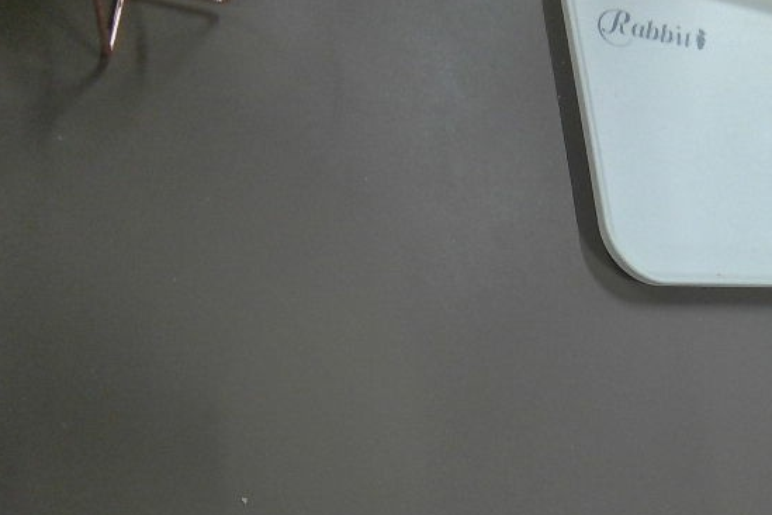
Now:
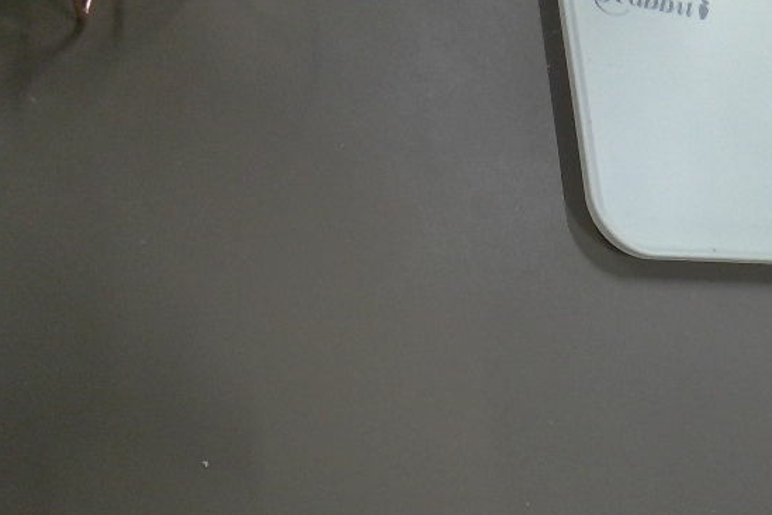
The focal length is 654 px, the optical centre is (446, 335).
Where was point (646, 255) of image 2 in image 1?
[656, 282]
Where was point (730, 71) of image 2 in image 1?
[727, 99]
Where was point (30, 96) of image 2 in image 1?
[56, 132]
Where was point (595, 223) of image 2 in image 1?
[607, 249]
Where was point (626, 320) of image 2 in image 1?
[639, 345]
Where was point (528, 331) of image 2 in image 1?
[548, 358]
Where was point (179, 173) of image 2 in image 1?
[207, 209]
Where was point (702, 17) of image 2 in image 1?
[699, 47]
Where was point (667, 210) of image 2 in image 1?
[674, 236]
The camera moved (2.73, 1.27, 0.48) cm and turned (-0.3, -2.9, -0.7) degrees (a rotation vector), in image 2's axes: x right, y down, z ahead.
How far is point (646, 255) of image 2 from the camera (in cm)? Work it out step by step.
Same point in image 1: (656, 282)
Lens distortion: small
With the camera's turn undone = (656, 282) rotated by (0.3, 2.9, 0.7) degrees = (694, 280)
Shift in x = 694 - 646 = 48 px
Pixels from centre = 694 - 446 = 248 px
Depth = (focal length × move right - pixels from centre × move ahead) / shift = (654 × 2.73 - 248 × 0.48) / 48 = (1785.42 - 119.04) / 48 = 1666.38 / 48 = 34.7 cm
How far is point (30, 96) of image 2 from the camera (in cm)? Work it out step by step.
Same point in image 1: (56, 132)
Lens distortion: small
With the camera's turn undone = (56, 132) rotated by (0.3, 2.9, 0.7) degrees = (101, 130)
Shift in x = 101 - 30 = 71 px
Pixels from centre = 101 - 446 = -345 px
Depth = (focal length × move right - pixels from centre × move ahead) / shift = (654 × 2.73 - (-345) × 0.48) / 71 = (1785.42 - (-165.6)) / 71 = 1951.02 / 71 = 27.5 cm
